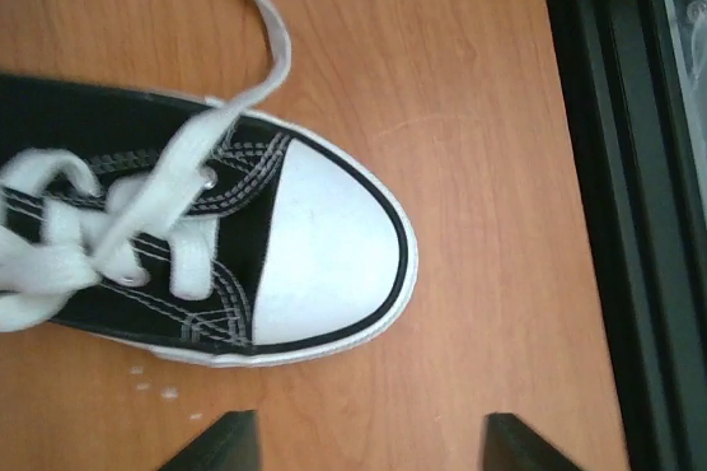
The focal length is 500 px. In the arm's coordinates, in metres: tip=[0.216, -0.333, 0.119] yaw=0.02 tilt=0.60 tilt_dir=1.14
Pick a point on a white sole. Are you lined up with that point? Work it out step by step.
White sole: pixel (368, 334)
Going straight down, the gripper lands at: (295, 377)
Offset right in the picture ≈ 0.019 m
Offset up in the picture ≈ 0.018 m
Picture right, in the arm's axes = (cos(yaw), sin(yaw)) = (cos(0.02), sin(0.02)) = (1.000, 0.020)
Picture up, in the arm's axes = (-sin(yaw), cos(yaw)) = (-0.020, 1.000)
Move = offset right · picture right + offset up · picture up = 0.019 · (1.000, 0.020) + 0.018 · (-0.020, 1.000) = (0.019, 0.018) m
Target = tip + move = (0.216, -0.333) + (0.019, 0.018) = (0.235, -0.315) m
Distance to move = √(0.019² + 0.018²) = 0.026 m
Lined up (within 0.02 m)? 0.026 ≥ 0.02, so no
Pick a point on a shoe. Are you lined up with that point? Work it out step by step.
Shoe: pixel (210, 234)
Going straight down, the gripper lands at: (295, 377)
Offset right in the picture ≈ -0.032 m
Offset up in the picture ≈ 0.049 m
Picture right, in the arm's axes = (cos(yaw), sin(yaw)) = (cos(0.02), sin(0.02)) = (1.000, 0.020)
Picture up, in the arm's axes = (-sin(yaw), cos(yaw)) = (-0.020, 1.000)
Move = offset right · picture right + offset up · picture up = -0.032 · (1.000, 0.020) + 0.049 · (-0.020, 1.000) = (-0.033, 0.048) m
Target = tip + move = (0.216, -0.333) + (-0.033, 0.048) = (0.183, -0.285) m
Distance to move = √((-0.033)² + 0.048²) = 0.058 m
Lined up (within 0.02 m)? 0.058 ≥ 0.02, so no
